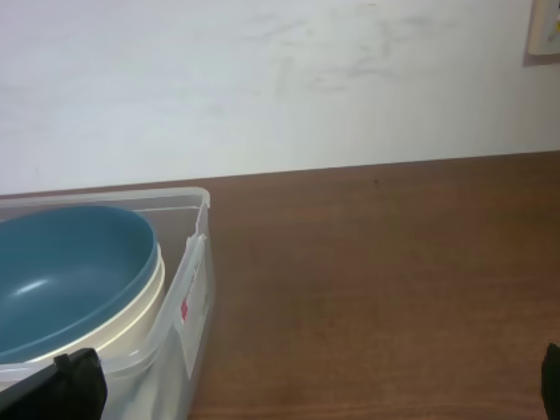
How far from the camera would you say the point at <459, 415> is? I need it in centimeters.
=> Somewhere near 26.4 cm.
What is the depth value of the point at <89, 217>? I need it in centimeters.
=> 35.9 cm from the camera.
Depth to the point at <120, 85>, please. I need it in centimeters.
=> About 58.0 cm from the camera.
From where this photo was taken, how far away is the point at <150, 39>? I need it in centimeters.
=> I'd estimate 55.4 cm.
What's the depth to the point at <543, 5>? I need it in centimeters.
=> It's roughly 51.8 cm from the lens.
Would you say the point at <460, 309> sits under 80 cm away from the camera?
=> Yes.
